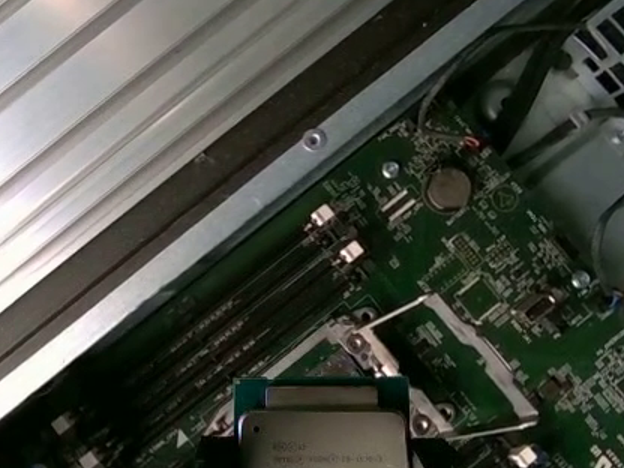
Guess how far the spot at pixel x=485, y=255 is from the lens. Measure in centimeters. The range from the camera to the spot at pixel x=485, y=255 is 28.1 cm.
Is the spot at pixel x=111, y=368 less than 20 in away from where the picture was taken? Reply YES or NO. YES
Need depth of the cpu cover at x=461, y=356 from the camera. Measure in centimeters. The cpu cover at x=461, y=356 sits 27.9 cm from the camera.
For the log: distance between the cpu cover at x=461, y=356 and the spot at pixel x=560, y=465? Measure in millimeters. The direct distance between the cpu cover at x=461, y=356 and the spot at pixel x=560, y=465 works out to 66 mm.
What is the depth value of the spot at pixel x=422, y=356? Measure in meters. The z-distance from the camera to the spot at pixel x=422, y=356 is 0.279 m.
